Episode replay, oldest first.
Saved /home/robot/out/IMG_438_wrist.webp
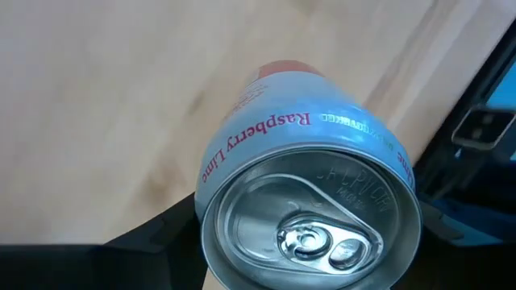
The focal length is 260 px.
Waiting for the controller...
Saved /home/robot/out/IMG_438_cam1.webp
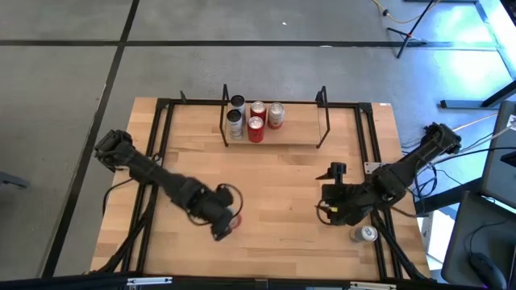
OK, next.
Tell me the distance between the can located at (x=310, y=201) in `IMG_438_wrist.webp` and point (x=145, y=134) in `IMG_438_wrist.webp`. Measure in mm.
About 196 millimetres

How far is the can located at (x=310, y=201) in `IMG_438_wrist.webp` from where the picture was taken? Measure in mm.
About 74 millimetres

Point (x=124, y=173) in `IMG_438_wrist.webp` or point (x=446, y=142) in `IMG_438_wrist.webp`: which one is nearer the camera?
Point (x=124, y=173) in `IMG_438_wrist.webp`

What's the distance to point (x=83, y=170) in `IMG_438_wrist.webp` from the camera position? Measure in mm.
About 225 millimetres

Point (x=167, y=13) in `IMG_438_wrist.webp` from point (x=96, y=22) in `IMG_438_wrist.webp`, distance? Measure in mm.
About 55 millimetres

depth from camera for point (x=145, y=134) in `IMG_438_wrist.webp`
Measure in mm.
About 229 millimetres

